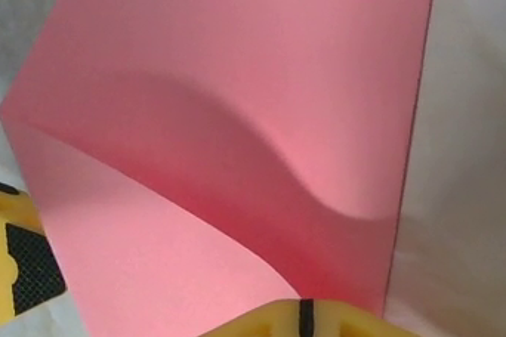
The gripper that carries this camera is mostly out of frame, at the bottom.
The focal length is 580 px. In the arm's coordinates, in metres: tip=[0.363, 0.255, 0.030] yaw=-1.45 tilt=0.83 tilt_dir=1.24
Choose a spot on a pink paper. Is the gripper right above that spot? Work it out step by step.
Pink paper: pixel (227, 55)
Going straight down, the gripper lands at: (375, 298)
Error right in the image ~ -0.036 m
Error up in the image ~ 0.044 m
Image right, in the arm's axes = (cos(yaw), sin(yaw)) = (cos(-1.45), sin(-1.45)) = (0.121, -0.993)
Image up, in the arm's axes = (-sin(yaw), cos(yaw)) = (0.993, 0.121)
Move = error right * image right + error up * image up = -0.036 * (0.121, -0.993) + 0.044 * (0.993, 0.121) = (0.039, 0.041) m
Goal = tip + move = (0.363, 0.255) + (0.039, 0.041) = (0.402, 0.296) m
Length of the move = sqrt(0.039**2 + 0.041**2) = 0.057 m
Lined up (within 0.02 m)? 0.057 >= 0.02, so no
